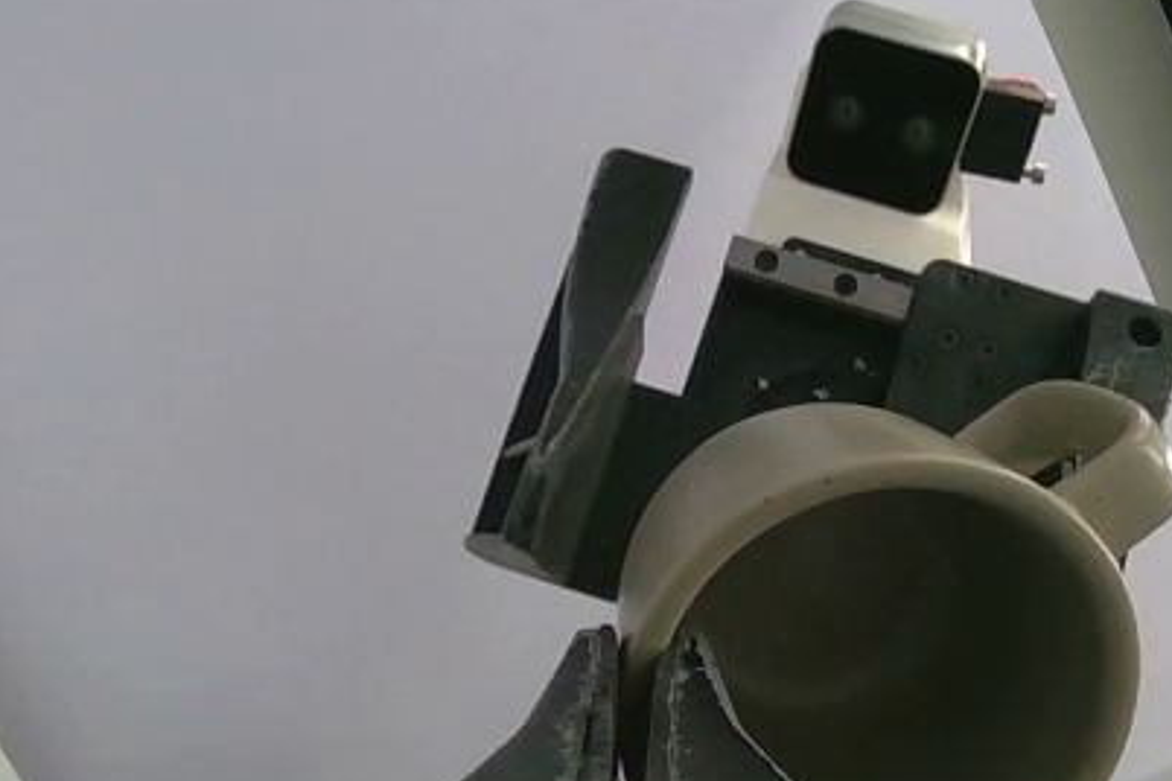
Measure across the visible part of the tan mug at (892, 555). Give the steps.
Actual size ≈ 6.7 cm
Edges: (718, 435), (1128, 717)
Size in pixels = sqrt((1128 - 718)^2 + (717 - 435)^2) = 498 px
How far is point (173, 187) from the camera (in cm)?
80.9
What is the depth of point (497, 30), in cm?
83.5
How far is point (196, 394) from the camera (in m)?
0.82
